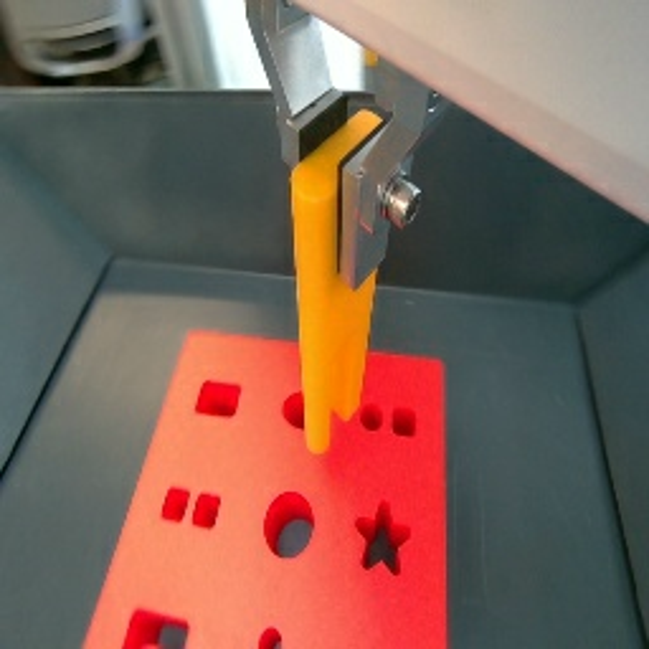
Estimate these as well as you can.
[request] Depth to the surface at <480, 49>, please. (Unit: cm)
[reply] 6.5 centimeters
[request] What's the depth to the surface at <242, 561>? (Unit: cm)
[reply] 26.7 centimeters
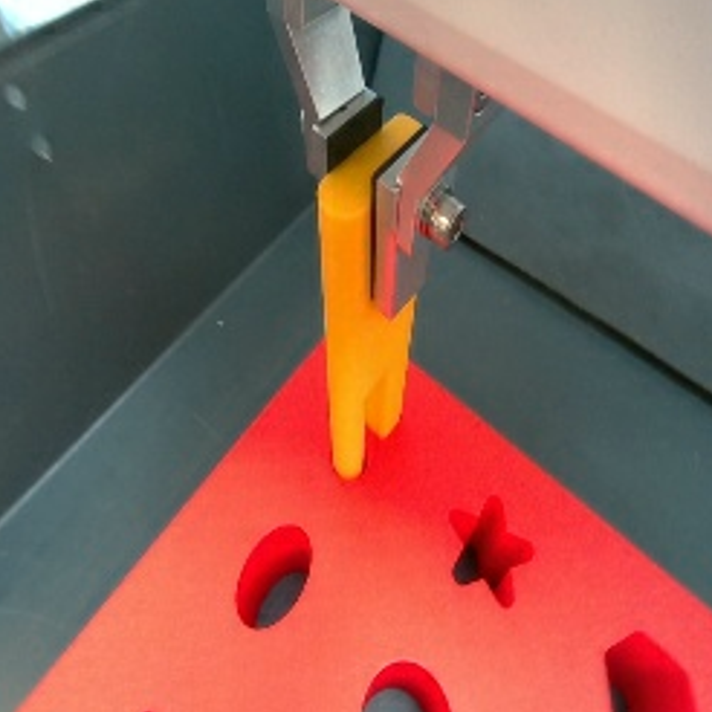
[request] Depth to the surface at <18, 215>, please. (Unit: cm)
[reply] 21.6 centimeters
[request] What's the depth to the surface at <554, 334>? (Unit: cm)
[reply] 32.0 centimeters
